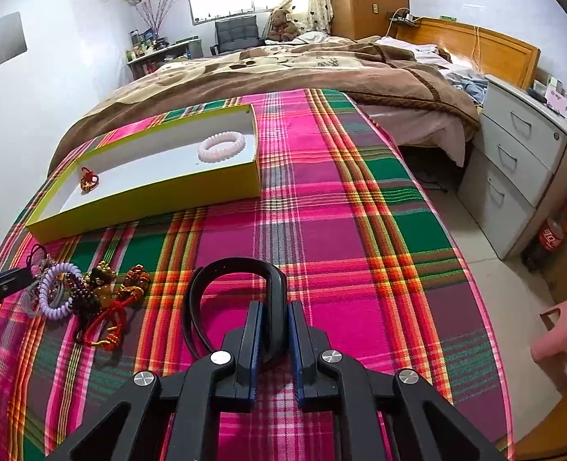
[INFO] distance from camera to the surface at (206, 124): 28 cm.
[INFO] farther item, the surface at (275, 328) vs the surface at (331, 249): The surface at (331, 249).
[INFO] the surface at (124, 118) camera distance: 65 cm.
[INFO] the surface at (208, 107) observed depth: 39 cm.
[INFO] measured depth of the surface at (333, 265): 15 cm.
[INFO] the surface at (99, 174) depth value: 28 cm.
